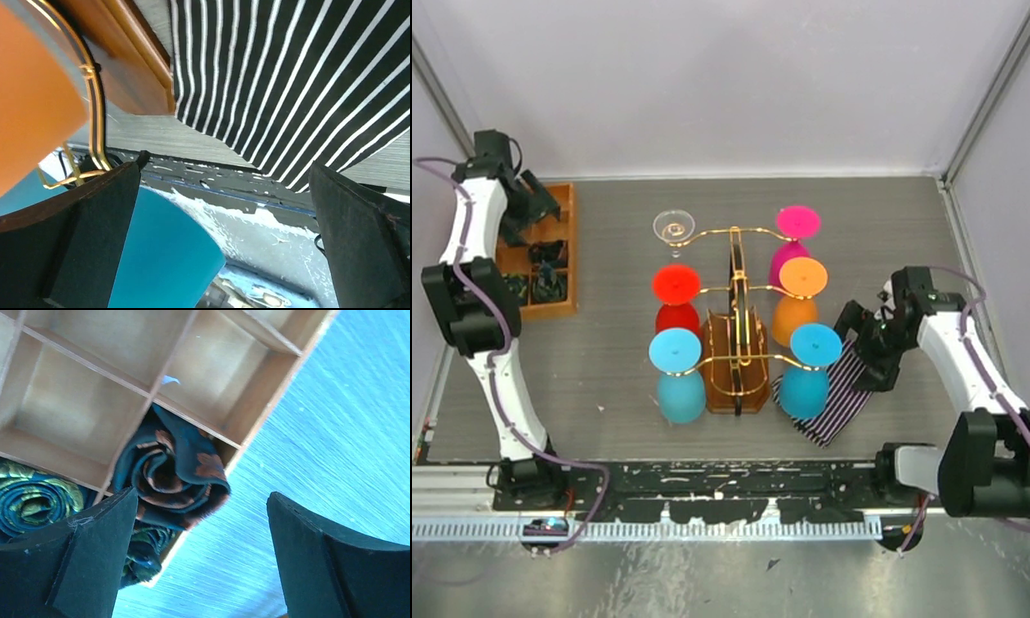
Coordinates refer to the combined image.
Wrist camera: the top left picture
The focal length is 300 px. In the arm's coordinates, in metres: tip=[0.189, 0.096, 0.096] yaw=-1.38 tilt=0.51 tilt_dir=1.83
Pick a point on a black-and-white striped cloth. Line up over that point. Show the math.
Black-and-white striped cloth: pixel (329, 38)
Where the gripper would land: (270, 95)
Offset right in the picture: about 0.025 m
Offset up in the picture: about 0.051 m
Picture right, in the arm's axes = (cos(yaw), sin(yaw)) = (cos(-1.38), sin(-1.38)) = (0.190, -0.982)
Picture up, in the arm's axes = (-sin(yaw), cos(yaw)) = (0.982, 0.190)
Move = offset right * picture right + offset up * picture up = 0.025 * (0.190, -0.982) + 0.051 * (0.982, 0.190) = (0.055, -0.015) m
Target = tip + move = (0.189, 0.096) + (0.055, -0.015) = (0.244, 0.081) m
Distance to move = sqrt(0.055^2 + (-0.015)^2) = 0.057 m
Already lined up (within 0.02 m)? 0.057 >= 0.02, so no
